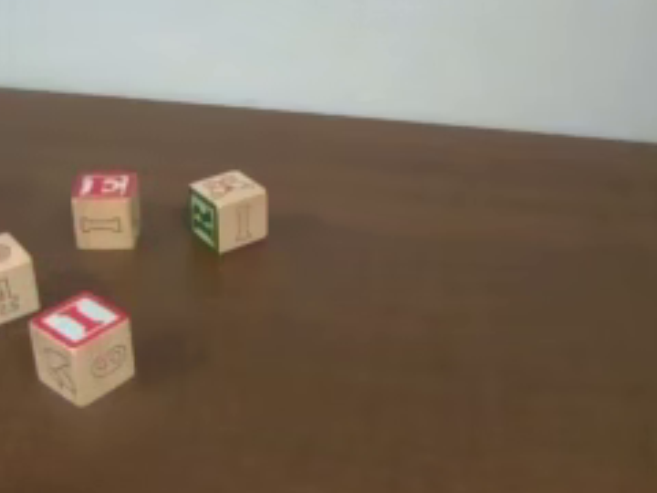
1. depth from camera for pixel 381,447
Give it in inches.
It's 13.9 inches away.
2. Camera-to-pixel 439,445 range? Give it in inches.
13.9 inches, roughly.
3. Pixel 351,354 vs pixel 286,466: is the first one nearer the camera? Yes or no?
No.
4. What distance separates pixel 286,466 from pixel 381,447? Give it in inches.
roughly 1.5 inches
5. Could you estimate how far pixel 584,373 is from the camera? Give it in inches.
I'd estimate 15.5 inches.
6. From pixel 277,373, how far is pixel 439,445? Give it in inches.
That's roughly 3.1 inches.
7. Quick check: how far is pixel 351,354 from pixel 584,373? Give it in inches.
That's roughly 4.1 inches.
8. What's the camera's distance to pixel 277,373? Give it in inches.
15.3 inches, roughly.
